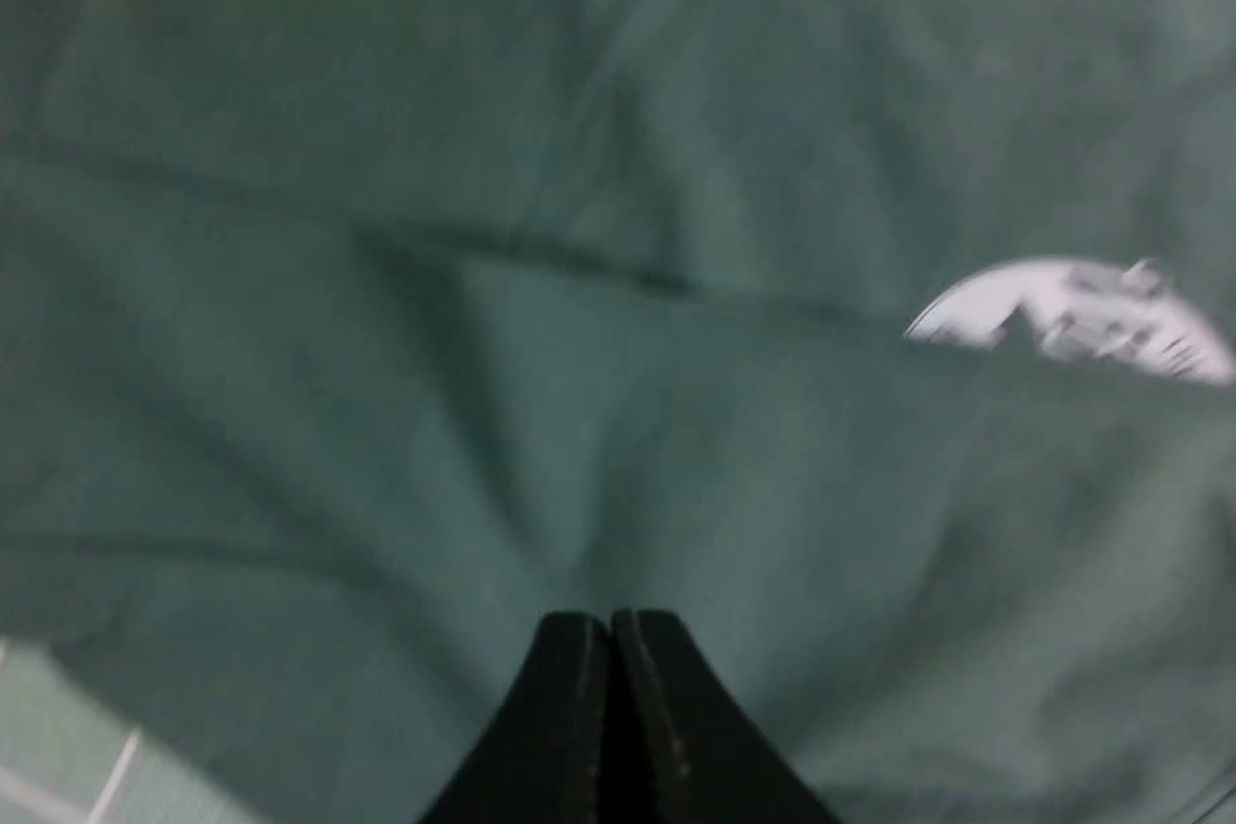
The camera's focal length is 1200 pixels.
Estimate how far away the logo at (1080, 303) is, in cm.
30.6
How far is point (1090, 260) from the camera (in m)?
0.300
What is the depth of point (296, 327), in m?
0.338
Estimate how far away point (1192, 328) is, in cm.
29.1
